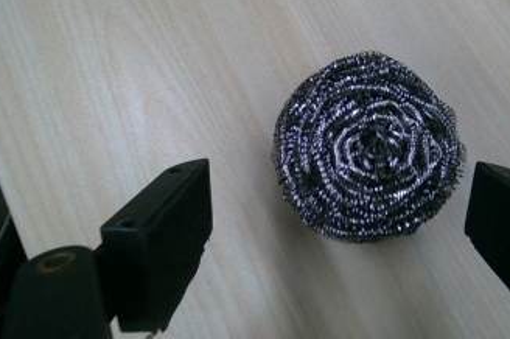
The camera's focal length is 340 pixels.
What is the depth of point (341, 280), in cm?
13.1
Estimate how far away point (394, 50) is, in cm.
14.2
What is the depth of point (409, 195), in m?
0.096
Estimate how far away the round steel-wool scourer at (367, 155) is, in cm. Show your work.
True size ≈ 5.5 cm
Endpoints: (299, 87), (429, 217)
Size in pixels = √((429 − 299)² + (217 − 87)²) = 184 px
Depth = focal length × true size / size in pixels = 340 × 5.5 / 184 = 10.2 cm
